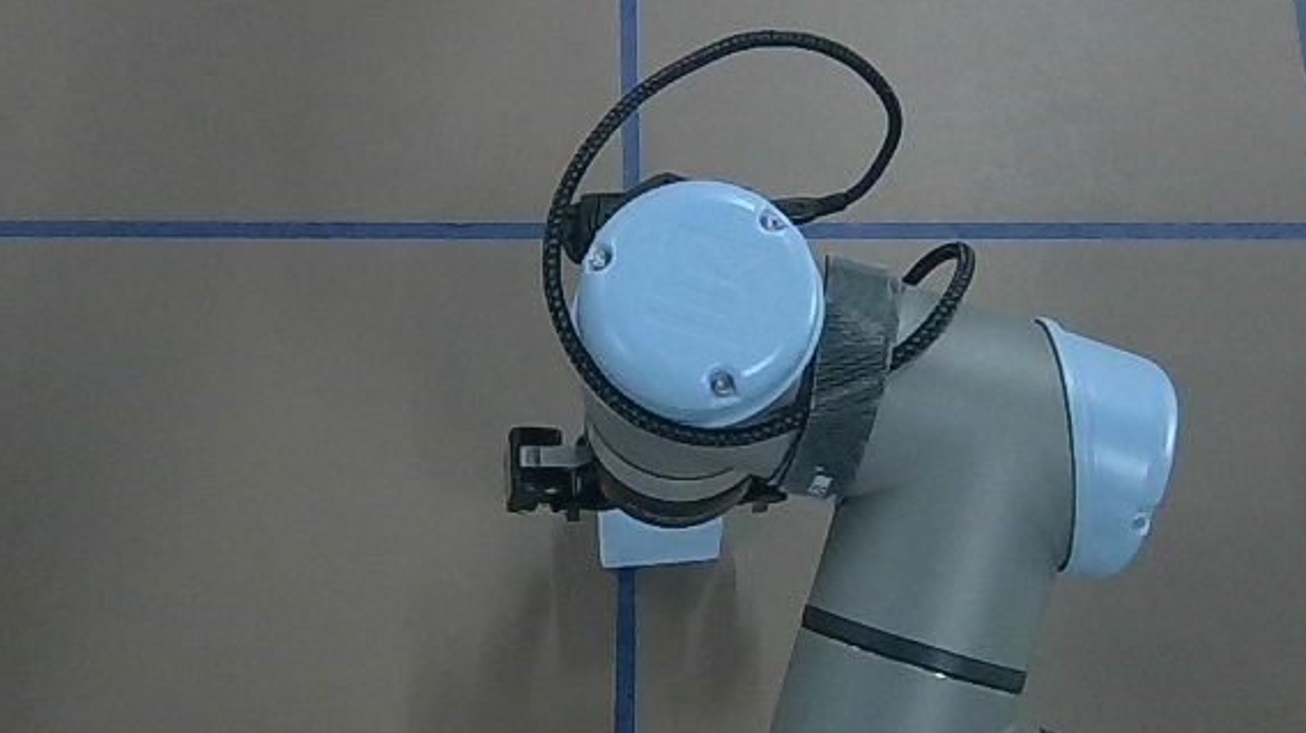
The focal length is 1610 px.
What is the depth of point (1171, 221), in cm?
90.4
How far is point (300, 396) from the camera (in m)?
0.86
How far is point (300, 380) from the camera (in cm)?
86.6
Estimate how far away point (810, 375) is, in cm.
48.3
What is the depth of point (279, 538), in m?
0.83
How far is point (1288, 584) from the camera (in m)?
0.83
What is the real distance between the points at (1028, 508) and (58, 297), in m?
0.60
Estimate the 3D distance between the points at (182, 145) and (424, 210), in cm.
14.7
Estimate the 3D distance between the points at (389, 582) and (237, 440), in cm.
11.6
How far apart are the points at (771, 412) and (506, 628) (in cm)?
36.7
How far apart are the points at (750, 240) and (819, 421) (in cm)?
5.9
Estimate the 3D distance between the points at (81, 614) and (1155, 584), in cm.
55.0
